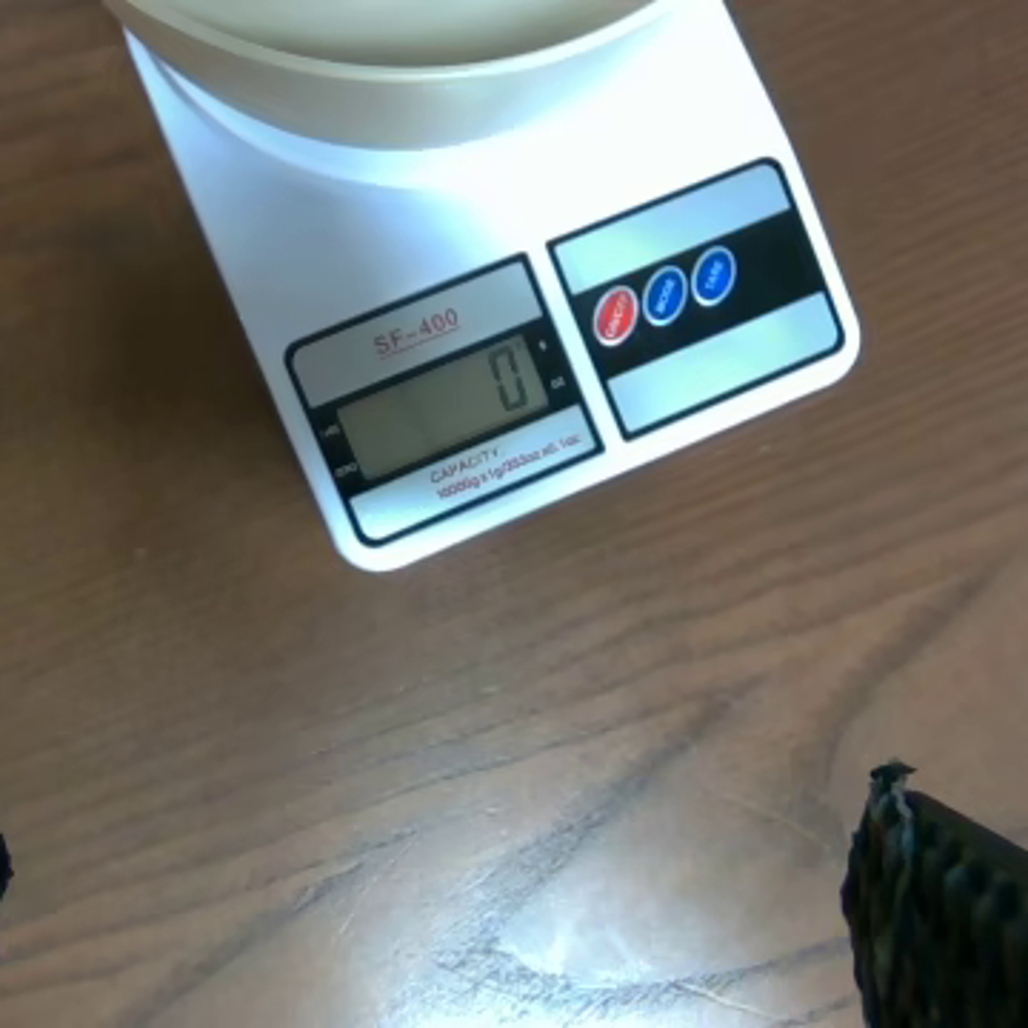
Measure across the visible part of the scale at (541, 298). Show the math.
Physical span ≈ 14.9 cm
Opposite edges: (240, 313), (765, 96)
Span in the image = √((765 - 240)² + (313 - 96)²) = 568 px
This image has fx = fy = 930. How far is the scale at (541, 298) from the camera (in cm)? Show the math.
Distance from the camera = focal length × physical span / span in the image = 930 × 14.9 / 568 = 24.4 cm
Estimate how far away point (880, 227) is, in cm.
26.4
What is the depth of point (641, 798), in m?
0.245
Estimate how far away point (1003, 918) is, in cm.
7.6
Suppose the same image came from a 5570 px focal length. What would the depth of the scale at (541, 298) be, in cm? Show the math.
Distance from the camera = focal length × physical span / span in the image = 5570 × 14.9 / 568 = 146.1 cm
